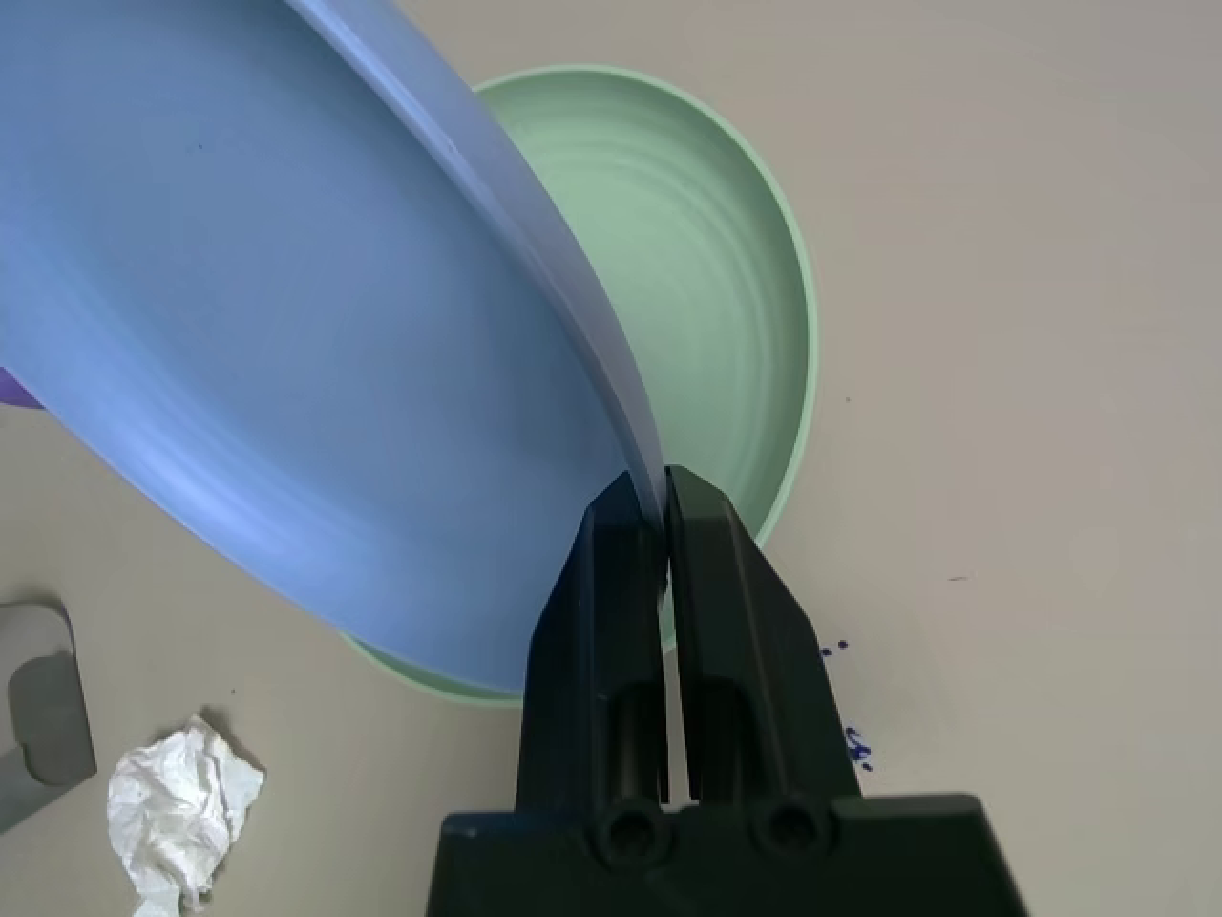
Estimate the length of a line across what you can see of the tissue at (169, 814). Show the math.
Actual size ≈ 7.1 cm
Endpoints: (134, 881), (215, 731)
Size in the image = sqrt((215 - 134)^2 + (881 - 731)^2) = 170 px
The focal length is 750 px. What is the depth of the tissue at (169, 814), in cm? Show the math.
Distance = focal length * actual size / size in the image = 750 * 7.1 / 170 = 31.3 cm
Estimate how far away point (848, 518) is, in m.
0.215
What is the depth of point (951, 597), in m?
0.207
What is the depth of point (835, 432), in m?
0.216
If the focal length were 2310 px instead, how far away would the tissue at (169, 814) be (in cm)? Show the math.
Distance = focal length * actual size / size in the image = 2310 * 7.1 / 170 = 96.5 cm
